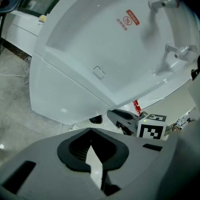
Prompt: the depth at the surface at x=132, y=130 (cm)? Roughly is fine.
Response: 17 centimetres.

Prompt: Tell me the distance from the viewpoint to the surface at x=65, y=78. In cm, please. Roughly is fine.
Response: 11 centimetres.

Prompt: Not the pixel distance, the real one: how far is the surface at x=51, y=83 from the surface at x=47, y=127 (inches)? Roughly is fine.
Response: 14 inches.

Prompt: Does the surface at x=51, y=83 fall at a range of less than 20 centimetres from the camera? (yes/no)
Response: Yes.

